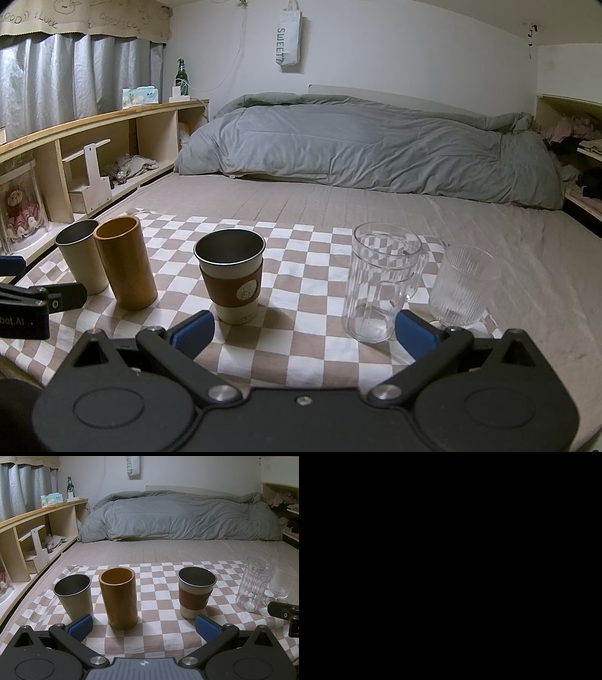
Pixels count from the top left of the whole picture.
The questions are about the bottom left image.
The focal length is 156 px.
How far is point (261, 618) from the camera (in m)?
0.311
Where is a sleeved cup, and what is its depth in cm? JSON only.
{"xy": [195, 595], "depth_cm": 29.2}
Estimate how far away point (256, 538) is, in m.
1.072
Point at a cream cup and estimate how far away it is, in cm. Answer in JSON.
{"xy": [74, 596], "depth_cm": 26.8}
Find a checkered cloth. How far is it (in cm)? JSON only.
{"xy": [157, 637], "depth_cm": 30.1}
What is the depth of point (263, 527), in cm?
105.2
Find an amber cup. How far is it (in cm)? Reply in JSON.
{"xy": [118, 598], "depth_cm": 27.7}
